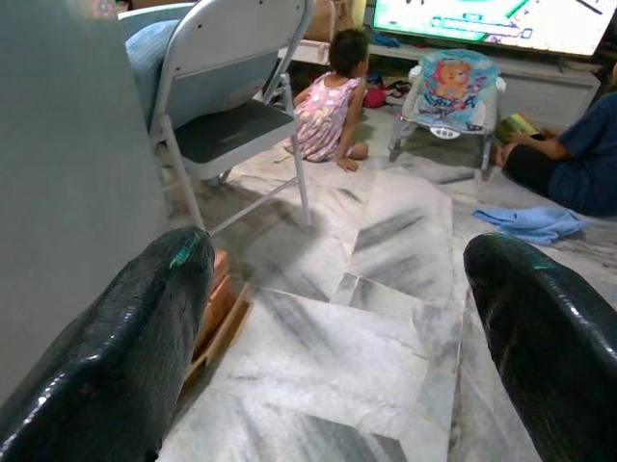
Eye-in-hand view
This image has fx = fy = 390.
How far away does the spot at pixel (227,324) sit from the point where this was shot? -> That's 92.5 cm.
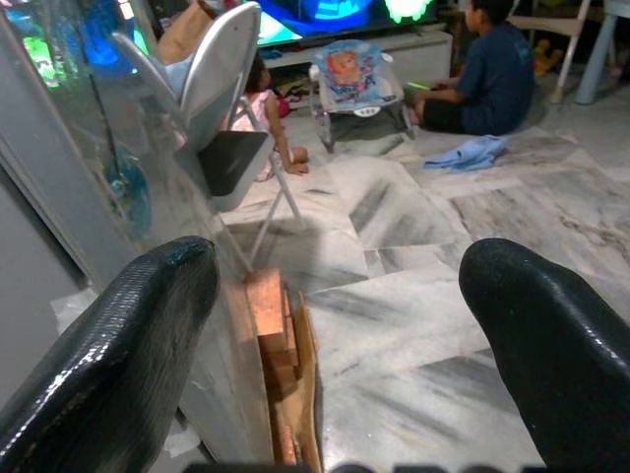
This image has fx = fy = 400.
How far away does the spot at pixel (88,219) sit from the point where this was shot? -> That's 23.5 cm.
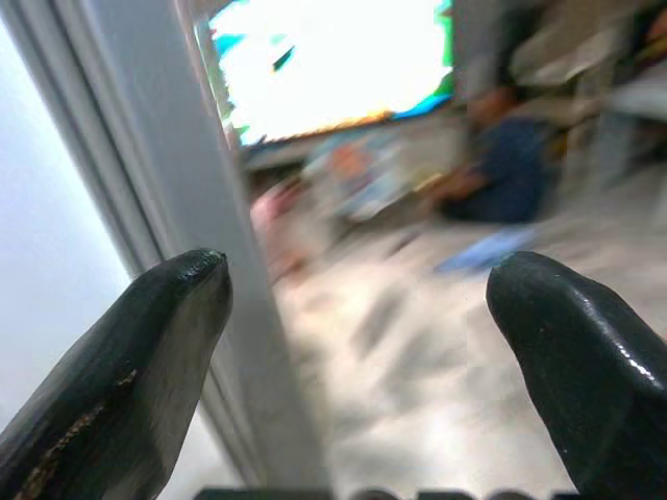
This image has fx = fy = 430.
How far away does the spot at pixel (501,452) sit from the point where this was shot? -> That's 90.0 cm.
